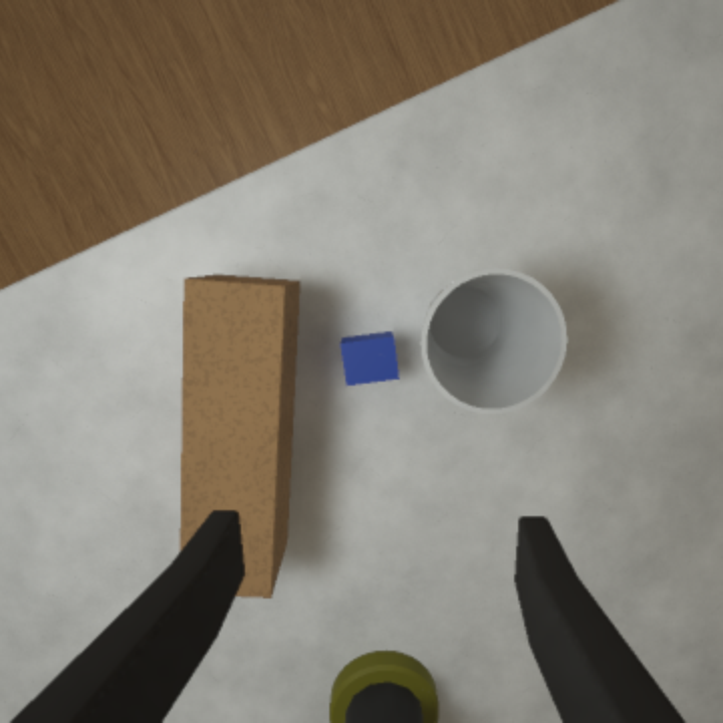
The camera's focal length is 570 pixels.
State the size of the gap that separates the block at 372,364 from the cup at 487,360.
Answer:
2.1 cm
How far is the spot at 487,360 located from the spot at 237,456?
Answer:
18.3 cm
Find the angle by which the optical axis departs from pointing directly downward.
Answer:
10 degrees
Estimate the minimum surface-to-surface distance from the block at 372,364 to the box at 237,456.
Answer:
3.3 cm
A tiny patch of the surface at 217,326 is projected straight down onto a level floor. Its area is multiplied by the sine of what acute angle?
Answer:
90 degrees
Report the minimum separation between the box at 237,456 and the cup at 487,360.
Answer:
8.4 cm
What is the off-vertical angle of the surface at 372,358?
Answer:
90 degrees
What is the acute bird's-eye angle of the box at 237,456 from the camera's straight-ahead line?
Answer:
0 degrees
